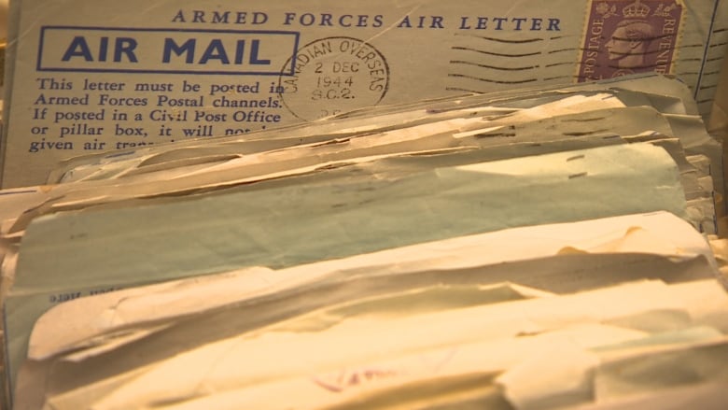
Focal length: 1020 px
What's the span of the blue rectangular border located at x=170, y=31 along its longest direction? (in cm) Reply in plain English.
Lengthwise, the blue rectangular border located at x=170, y=31 comes in at around 5.4 centimeters.
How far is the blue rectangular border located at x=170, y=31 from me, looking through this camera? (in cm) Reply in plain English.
The depth of the blue rectangular border located at x=170, y=31 is 21.3 centimeters.
